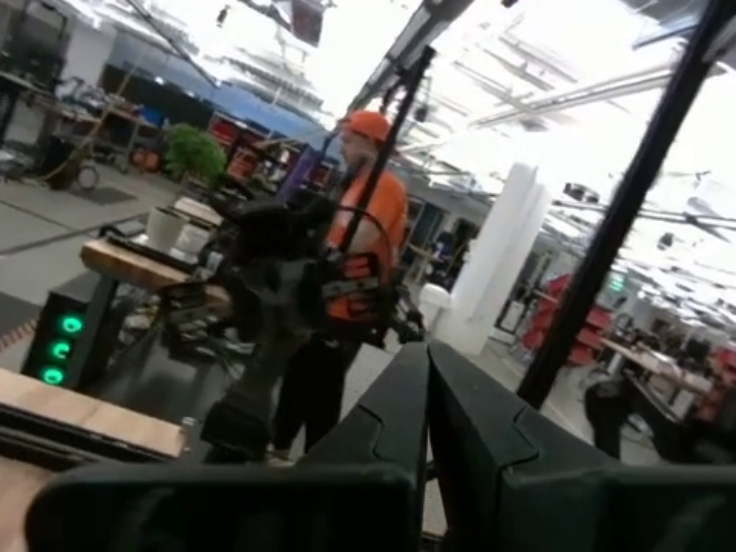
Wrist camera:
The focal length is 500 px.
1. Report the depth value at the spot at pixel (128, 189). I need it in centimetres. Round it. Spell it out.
Five hundred forty-seven centimetres
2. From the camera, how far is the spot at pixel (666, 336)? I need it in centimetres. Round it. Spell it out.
Five hundred thirty centimetres
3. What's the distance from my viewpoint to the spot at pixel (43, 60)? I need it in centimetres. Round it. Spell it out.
Four hundred eighty-four centimetres
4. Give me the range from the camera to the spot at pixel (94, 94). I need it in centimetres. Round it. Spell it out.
Five hundred six centimetres
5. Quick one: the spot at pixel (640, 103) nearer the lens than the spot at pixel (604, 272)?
No
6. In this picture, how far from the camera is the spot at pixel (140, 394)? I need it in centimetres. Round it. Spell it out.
Two hundred twenty-six centimetres
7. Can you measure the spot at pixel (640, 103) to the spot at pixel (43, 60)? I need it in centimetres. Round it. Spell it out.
Five hundred forty-four centimetres
